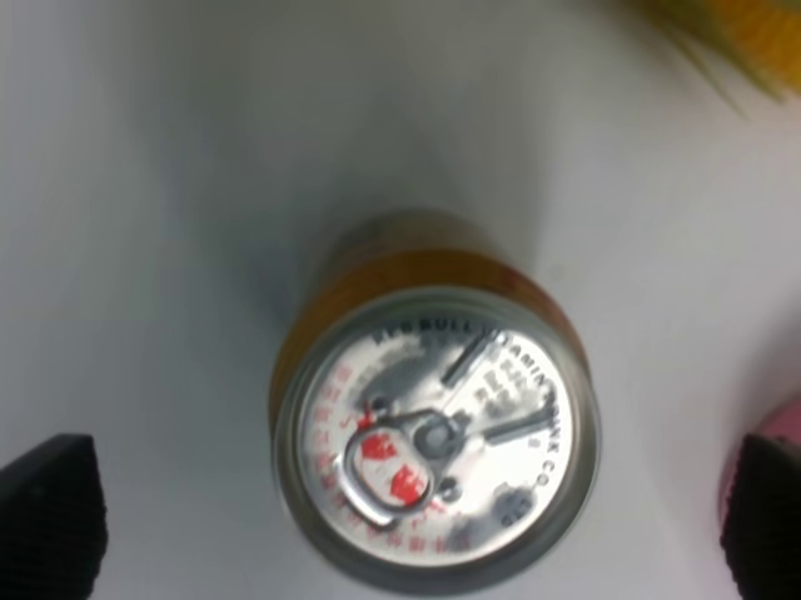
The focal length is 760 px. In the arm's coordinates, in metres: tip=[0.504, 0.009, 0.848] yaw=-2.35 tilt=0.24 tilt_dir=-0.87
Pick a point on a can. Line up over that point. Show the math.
Can: pixel (434, 428)
Spot straight below the gripper: (411, 452)
Gap right in the picture ≈ 0.004 m
Gap up in the picture ≈ 0.004 m
Picture right, in the arm's axes = (cos(yaw), sin(yaw)) = (cos(-2.35), sin(-2.35)) = (-0.703, -0.711)
Picture up, in the arm's axes = (-sin(yaw), cos(yaw)) = (0.711, -0.703)
Move = gap right * picture right + gap up * picture up = 0.004 * (-0.703, -0.711) + 0.004 * (0.711, -0.703) = (0.000, -0.006) m
Target = tip + move = (0.504, 0.009) + (0.000, -0.006) = (0.504, 0.003) m
Distance to move = sqrt(0.000^2 + (-0.006)^2) = 0.006 m
Lined up to begin with (within 0.02 m)? 0.006 < 0.02, so yes
